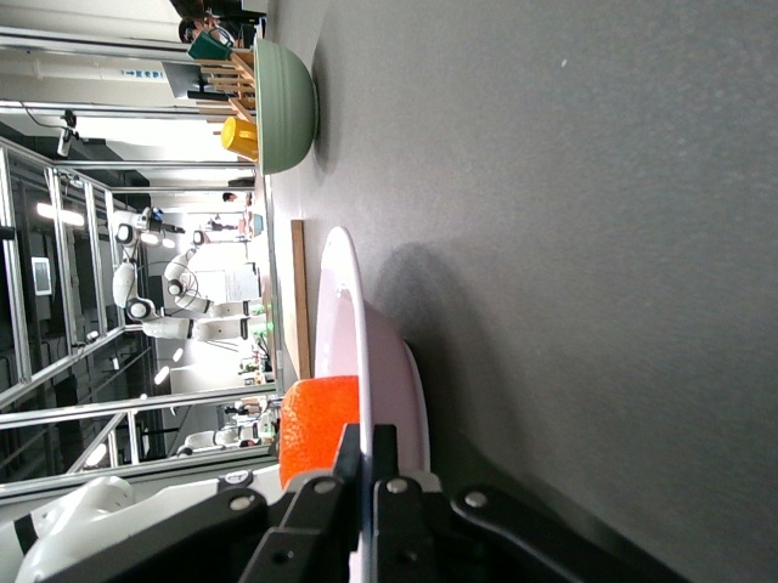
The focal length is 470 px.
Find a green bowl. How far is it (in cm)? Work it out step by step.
Location: (287, 103)
Edge pixels: (285, 48), (289, 168)
Size in pixels = sqrt((289 - 285)^2 + (168 - 48)^2) = 120 px
Real size ≈ 11.2 cm
Depth = focal length * real size / size in pixels = 470 * 11.2 / 120 = 43.9 cm
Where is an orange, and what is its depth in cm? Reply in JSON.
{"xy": [320, 406], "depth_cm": 19.8}
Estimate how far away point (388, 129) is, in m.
0.243
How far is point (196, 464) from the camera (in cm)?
138.2
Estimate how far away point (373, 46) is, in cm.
26.1
